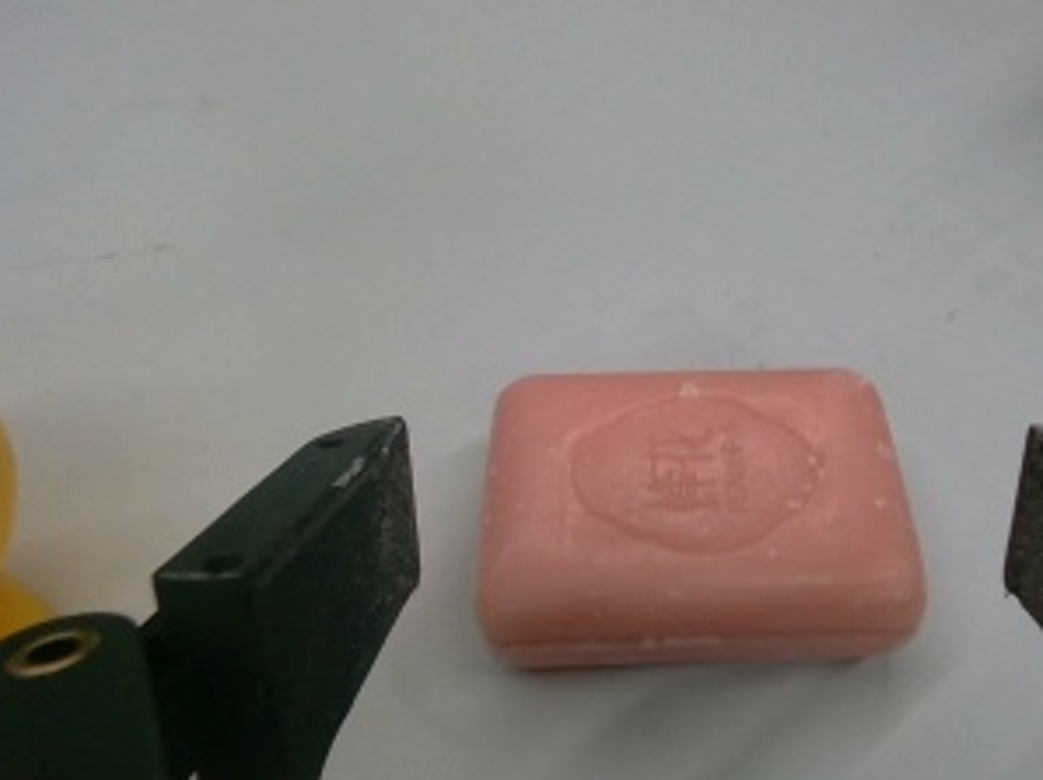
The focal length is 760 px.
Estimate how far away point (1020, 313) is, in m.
0.196
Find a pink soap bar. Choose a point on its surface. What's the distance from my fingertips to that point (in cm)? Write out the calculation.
Where the fingertips would meet: at (702, 470), depth ≈ 11.4 cm
Pink soap bar: at (701, 533), depth ≈ 12.7 cm
Ahead = object depth - fingertip depth = 12.7 - 11.4 = 1.3 cm
Right of the fingertips ≈ 0.1 cm
Down from the fingertips ≈ 1.1 cm
Total distance = √(ahead² + right² + down²) = √(1.3² + 0.1² + 1.1²) = 1.7 cm
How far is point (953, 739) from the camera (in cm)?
13.5
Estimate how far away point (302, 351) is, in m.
0.186
